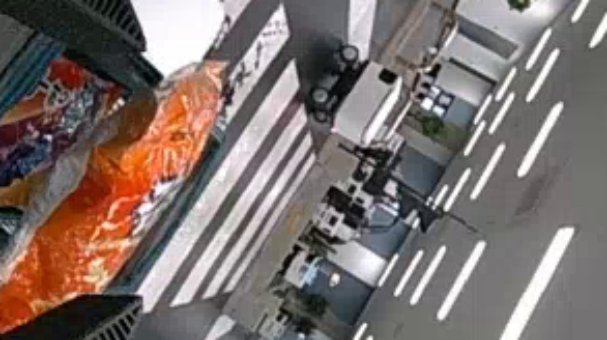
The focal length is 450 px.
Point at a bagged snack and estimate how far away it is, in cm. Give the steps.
Position in the image: (81, 233)
Opposite edges: (60, 163), (147, 227)
Span in the image = sqrt((147 - 60)^2 + (227 - 163)^2) = 108 px
True span ≈ 6.5 cm
Distance = focal length * true span / span in the image = 450 * 6.5 / 108 = 27.1 cm
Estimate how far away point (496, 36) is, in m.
12.91
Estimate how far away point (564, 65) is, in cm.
799.3
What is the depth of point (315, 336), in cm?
1284.1
